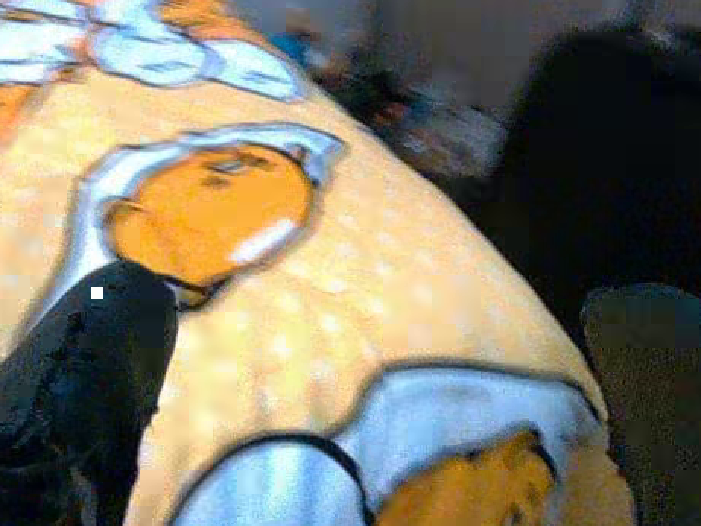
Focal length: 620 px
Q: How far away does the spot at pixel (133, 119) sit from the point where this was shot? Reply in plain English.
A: From where the picture was taken, the spot at pixel (133, 119) is about 17.0 inches away.
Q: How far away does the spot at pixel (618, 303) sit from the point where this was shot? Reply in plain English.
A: From where the picture was taken, the spot at pixel (618, 303) is about 3.8 inches away.
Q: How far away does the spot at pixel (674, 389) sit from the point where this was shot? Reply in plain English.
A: From where the picture was taken, the spot at pixel (674, 389) is about 3.2 inches away.
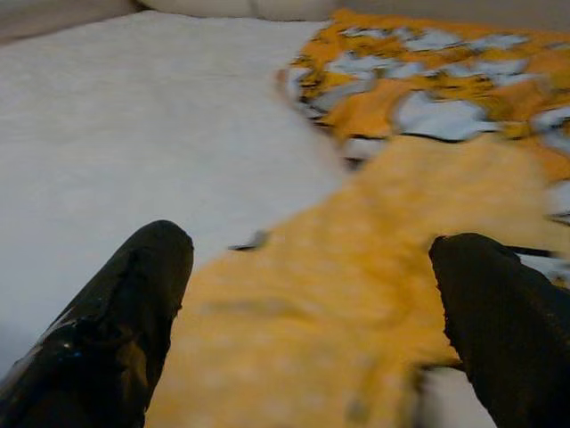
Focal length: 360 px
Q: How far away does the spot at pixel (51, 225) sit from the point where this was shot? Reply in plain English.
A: From where the picture was taken, the spot at pixel (51, 225) is about 14.6 inches away.
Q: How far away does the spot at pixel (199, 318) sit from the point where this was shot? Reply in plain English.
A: From where the picture was taken, the spot at pixel (199, 318) is about 10.4 inches away.
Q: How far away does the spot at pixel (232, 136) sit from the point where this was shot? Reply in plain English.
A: From where the picture was taken, the spot at pixel (232, 136) is about 20.2 inches away.
